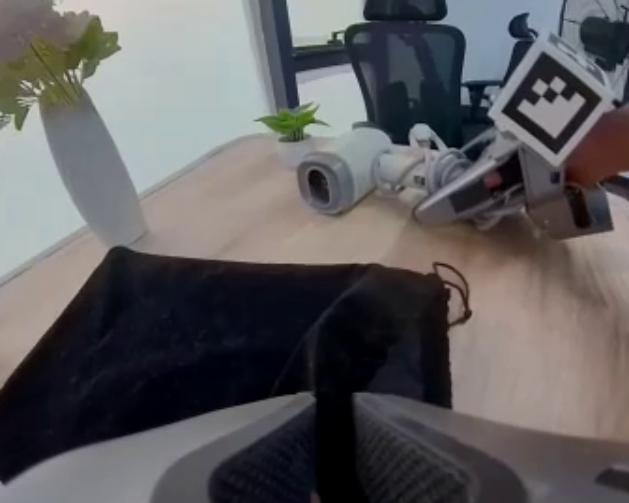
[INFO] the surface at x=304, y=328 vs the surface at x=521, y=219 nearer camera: The surface at x=304, y=328.
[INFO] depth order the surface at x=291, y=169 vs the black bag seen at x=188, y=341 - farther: The surface at x=291, y=169.
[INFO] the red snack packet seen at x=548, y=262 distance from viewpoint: Red snack packet not found.
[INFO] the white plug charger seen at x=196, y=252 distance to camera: Not in this picture.
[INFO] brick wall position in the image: No brick wall in view.
